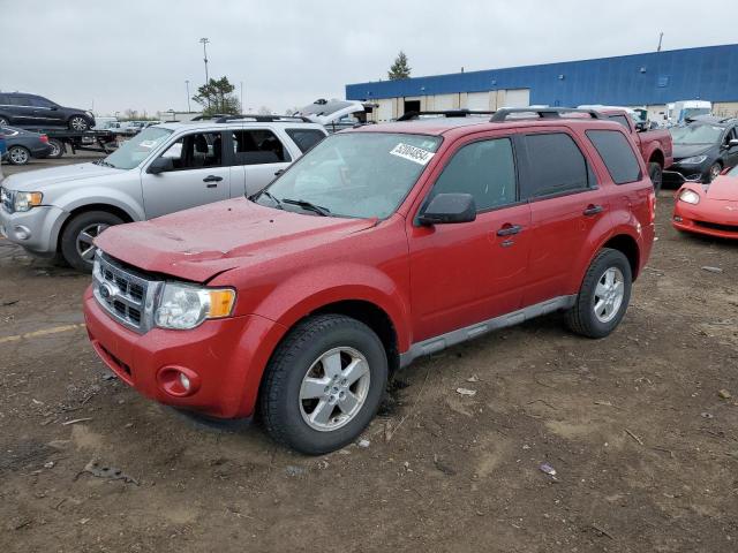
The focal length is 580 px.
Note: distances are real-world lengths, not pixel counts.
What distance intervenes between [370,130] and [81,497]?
9.60ft

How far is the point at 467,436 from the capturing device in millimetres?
3426

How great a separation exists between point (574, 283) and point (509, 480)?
6.52ft

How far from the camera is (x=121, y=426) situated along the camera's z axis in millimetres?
3480

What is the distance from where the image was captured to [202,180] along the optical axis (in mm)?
7156

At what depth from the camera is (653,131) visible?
41.8 ft

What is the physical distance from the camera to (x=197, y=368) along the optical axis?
270 cm

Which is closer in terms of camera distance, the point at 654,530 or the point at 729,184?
the point at 654,530

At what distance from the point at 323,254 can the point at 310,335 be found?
0.43 m

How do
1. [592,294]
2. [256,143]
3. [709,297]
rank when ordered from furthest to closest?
[256,143]
[709,297]
[592,294]

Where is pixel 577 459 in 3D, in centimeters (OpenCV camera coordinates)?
(115, 101, 321)

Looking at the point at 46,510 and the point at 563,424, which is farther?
the point at 563,424

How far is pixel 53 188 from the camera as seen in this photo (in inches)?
255

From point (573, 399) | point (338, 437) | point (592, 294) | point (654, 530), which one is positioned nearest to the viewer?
point (654, 530)

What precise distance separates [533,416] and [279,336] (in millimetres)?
1790

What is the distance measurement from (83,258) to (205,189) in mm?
1621

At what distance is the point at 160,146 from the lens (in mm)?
7020

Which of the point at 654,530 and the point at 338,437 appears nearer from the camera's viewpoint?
the point at 654,530

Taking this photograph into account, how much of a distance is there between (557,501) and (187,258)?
7.16ft

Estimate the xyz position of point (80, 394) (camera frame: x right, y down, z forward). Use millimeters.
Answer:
(-1941, 794, 3887)

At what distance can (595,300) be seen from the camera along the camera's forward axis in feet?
15.6

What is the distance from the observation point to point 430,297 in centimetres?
353

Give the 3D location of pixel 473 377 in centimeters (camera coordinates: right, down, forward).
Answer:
(76, 73, 419)
